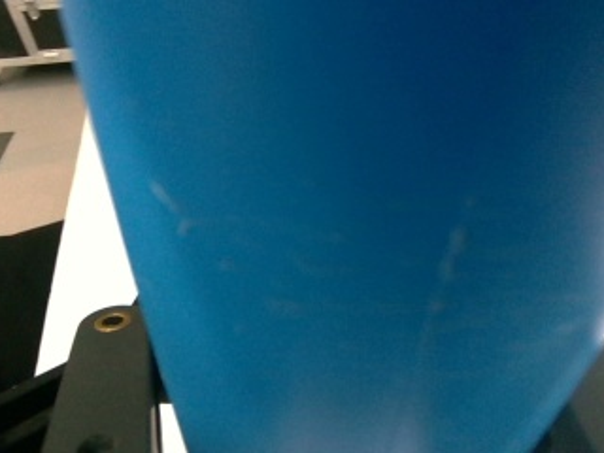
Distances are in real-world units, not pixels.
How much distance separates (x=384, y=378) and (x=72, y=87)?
2.129m

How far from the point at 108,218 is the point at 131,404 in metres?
0.221

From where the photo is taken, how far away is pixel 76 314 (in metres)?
0.206

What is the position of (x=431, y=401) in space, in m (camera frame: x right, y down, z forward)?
(0.020, 0.027, 0.064)

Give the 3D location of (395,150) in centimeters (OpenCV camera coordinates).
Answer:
(0.9, -0.8, 4.2)

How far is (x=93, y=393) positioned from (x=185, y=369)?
15mm

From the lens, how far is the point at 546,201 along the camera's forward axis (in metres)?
0.046

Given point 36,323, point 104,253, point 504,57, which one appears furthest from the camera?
point 36,323

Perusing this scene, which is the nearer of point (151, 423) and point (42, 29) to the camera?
point (151, 423)

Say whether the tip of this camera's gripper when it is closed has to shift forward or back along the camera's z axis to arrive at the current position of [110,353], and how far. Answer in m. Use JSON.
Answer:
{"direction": "back", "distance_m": 0.041}

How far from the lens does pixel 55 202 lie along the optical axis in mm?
1250

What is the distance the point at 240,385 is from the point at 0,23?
2245 mm

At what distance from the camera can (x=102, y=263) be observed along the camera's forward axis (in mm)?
231

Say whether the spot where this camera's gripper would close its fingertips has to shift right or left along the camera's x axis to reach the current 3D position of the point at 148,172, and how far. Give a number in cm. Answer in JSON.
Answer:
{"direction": "left", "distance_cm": 1.8}

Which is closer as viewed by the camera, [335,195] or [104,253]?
[335,195]

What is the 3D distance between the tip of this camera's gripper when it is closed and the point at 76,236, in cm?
19.4

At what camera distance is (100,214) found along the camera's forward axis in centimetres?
25.9

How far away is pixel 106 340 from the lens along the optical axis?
75 mm

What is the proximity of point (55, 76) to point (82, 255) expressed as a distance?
2.078 m

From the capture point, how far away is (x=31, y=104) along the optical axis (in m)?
1.684

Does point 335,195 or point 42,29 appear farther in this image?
point 42,29

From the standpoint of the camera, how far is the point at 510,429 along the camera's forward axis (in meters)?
0.070

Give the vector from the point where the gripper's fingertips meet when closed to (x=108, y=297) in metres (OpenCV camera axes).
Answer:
(-0.105, 0.030, 0.101)

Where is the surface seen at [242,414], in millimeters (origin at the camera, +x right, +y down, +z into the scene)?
(-10, 31, 67)

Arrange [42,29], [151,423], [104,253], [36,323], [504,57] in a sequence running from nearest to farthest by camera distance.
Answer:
[504,57] → [151,423] → [104,253] → [36,323] → [42,29]

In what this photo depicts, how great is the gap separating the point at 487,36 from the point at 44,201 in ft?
4.873

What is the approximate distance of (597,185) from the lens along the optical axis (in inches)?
1.80
